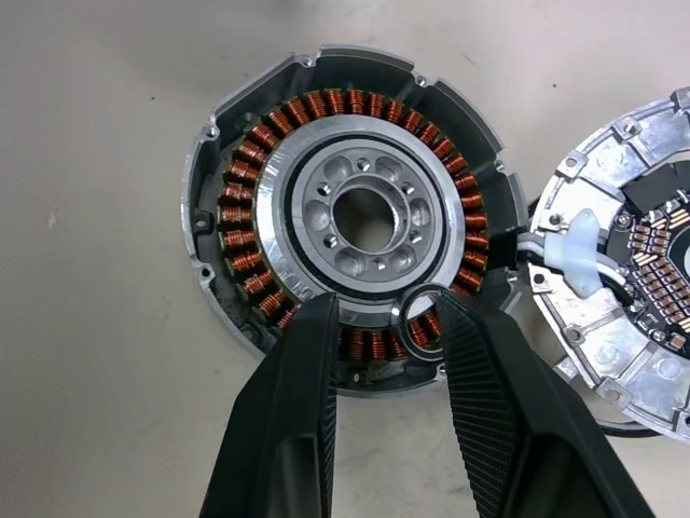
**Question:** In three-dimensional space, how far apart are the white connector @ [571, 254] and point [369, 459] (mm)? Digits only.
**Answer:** 83

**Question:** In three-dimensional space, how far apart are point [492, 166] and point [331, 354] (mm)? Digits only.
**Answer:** 80

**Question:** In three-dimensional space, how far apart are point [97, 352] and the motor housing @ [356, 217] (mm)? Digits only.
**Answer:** 78

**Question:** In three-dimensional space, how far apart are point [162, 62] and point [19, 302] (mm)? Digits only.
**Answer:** 79

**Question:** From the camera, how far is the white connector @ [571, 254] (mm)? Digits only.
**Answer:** 116

